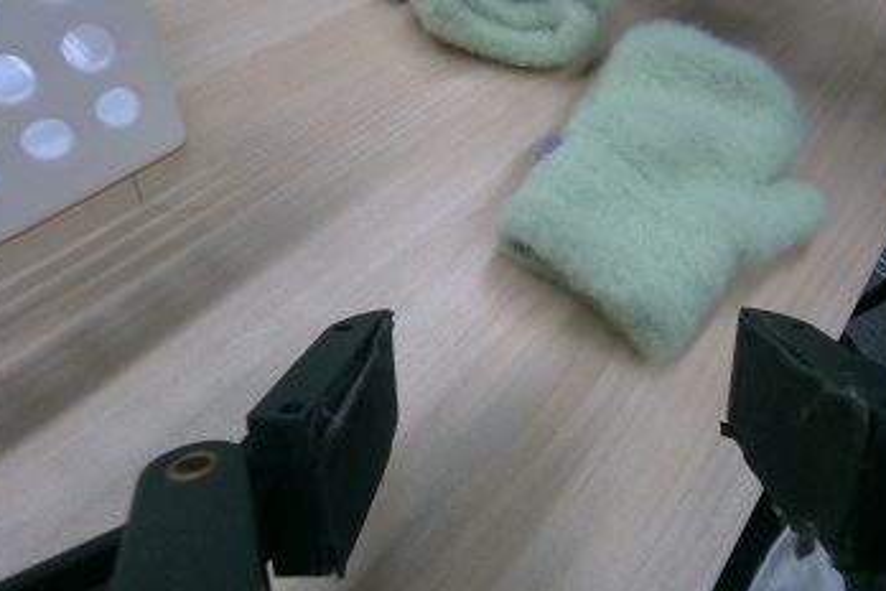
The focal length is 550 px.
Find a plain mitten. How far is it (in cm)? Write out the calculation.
Position in the image: (663, 202)
Endpoints: (576, 107), (764, 255)
Size in pixels = √((764 - 576)² + (255 - 107)²) = 239 px
Real size ≈ 7.0 cm
Depth = focal length · real size / size in pixels = 550 · 7.0 / 239 = 16.1 cm
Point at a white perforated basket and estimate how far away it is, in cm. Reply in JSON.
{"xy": [59, 103], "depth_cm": 11.0}
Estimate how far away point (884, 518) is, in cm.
6.7
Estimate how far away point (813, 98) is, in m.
0.224
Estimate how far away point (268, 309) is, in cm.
12.9
